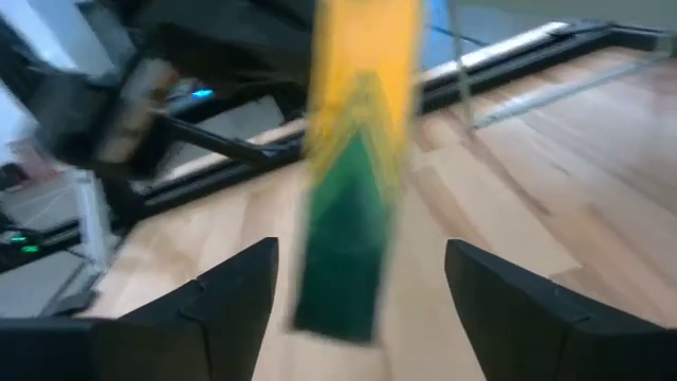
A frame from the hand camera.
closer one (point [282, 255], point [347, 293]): Point [347, 293].
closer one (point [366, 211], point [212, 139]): Point [366, 211].
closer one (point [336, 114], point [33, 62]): Point [336, 114].
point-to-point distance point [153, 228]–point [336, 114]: 48.3 centimetres.
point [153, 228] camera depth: 49.3 centimetres.
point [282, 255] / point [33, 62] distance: 39.2 centimetres.
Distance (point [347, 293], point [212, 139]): 43.2 centimetres.
